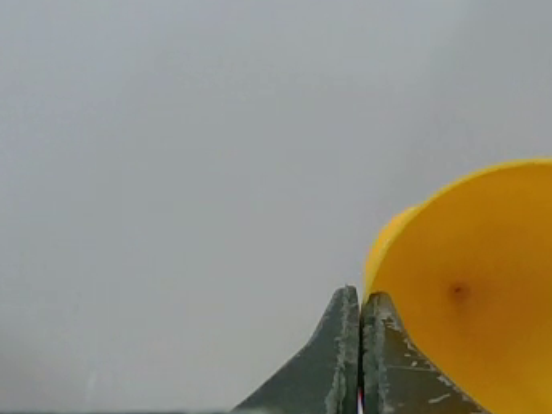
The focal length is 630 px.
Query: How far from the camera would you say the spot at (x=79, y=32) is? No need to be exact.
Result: 52 cm
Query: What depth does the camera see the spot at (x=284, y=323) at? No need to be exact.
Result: 61 cm
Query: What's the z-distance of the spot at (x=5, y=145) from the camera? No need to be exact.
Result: 53 cm
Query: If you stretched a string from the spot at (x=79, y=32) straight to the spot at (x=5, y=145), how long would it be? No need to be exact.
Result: 11 cm
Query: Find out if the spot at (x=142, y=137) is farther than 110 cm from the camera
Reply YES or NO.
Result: NO
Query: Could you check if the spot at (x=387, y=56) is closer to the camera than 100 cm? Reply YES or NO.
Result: YES
